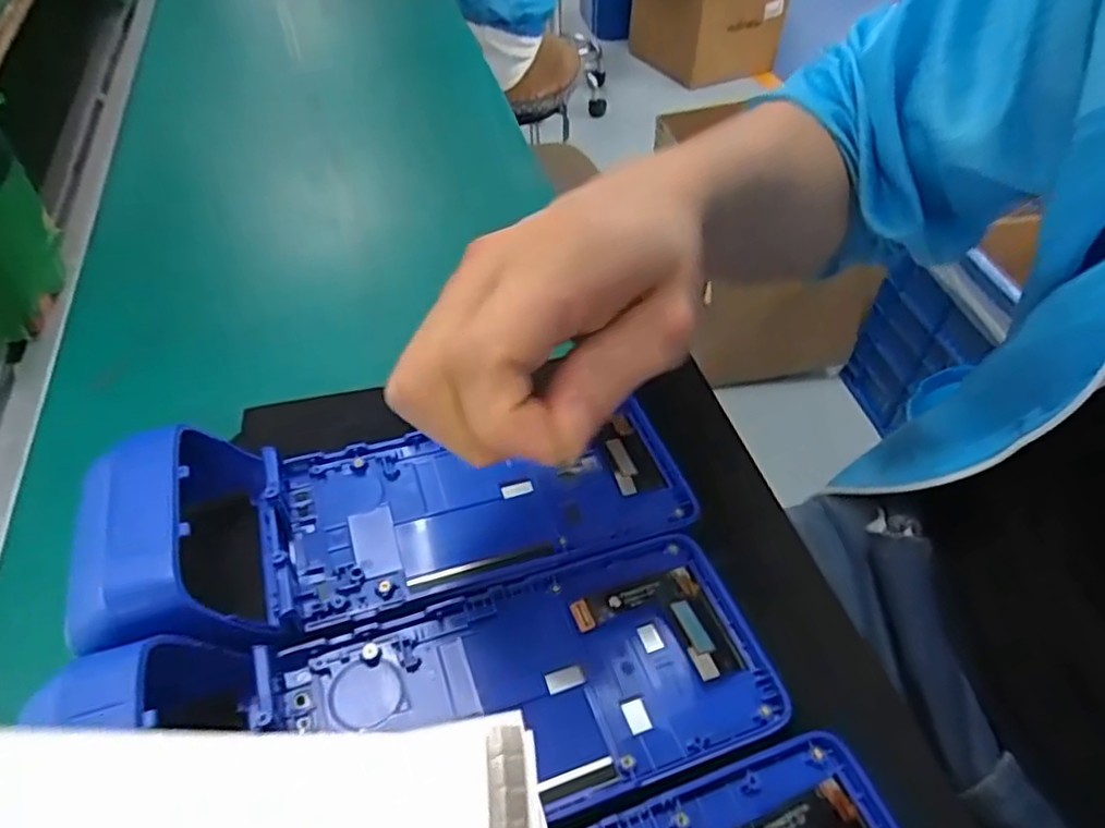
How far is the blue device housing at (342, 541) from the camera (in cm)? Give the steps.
Edge pixels: (71, 545), (697, 513)
Real span ≈ 24.9 cm
Span in pixels = sqrt((697 - 71)^2 + (545 - 513)^2) = 627 px
Focal length ≈ 700 px
Distance = focal length * real span / span in pixels = 700 * 24.9 / 627 = 27.8 cm
